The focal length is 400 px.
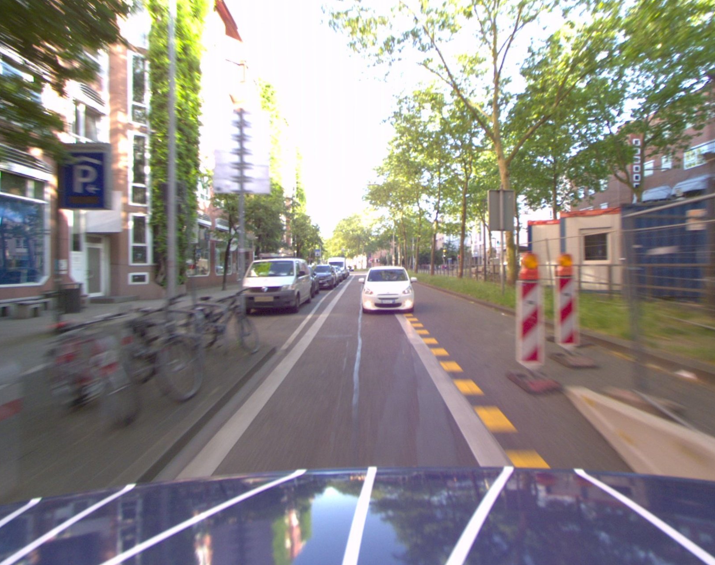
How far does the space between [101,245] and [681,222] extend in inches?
800

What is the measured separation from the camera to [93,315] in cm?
1380

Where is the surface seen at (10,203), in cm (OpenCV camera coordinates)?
(-1107, -255, 1333)

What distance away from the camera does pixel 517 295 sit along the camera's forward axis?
15.2 m

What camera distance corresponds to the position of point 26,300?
1369cm

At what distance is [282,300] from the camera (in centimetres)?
1291

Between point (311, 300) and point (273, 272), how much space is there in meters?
2.76

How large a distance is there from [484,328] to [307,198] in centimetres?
5085

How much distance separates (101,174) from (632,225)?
12965mm

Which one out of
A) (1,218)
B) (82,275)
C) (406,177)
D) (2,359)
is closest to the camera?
(2,359)

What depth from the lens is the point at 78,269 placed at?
1609cm

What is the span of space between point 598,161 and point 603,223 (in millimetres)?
24200

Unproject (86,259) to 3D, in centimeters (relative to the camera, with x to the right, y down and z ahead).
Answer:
(-1074, -93, 1652)

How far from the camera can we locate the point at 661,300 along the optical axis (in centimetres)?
849

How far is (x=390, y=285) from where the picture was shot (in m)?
14.9

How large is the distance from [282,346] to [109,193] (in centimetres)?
539

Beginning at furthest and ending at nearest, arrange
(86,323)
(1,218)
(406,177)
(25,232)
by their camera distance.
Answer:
(406,177), (25,232), (1,218), (86,323)

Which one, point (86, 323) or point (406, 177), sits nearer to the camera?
point (86, 323)

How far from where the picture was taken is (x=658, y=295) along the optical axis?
32.4 ft

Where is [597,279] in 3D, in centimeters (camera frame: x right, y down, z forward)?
(790, -9, 1281)

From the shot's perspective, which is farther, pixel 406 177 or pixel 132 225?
pixel 406 177

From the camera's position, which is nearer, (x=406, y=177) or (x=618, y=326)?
(x=618, y=326)

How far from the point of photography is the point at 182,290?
20.7 meters
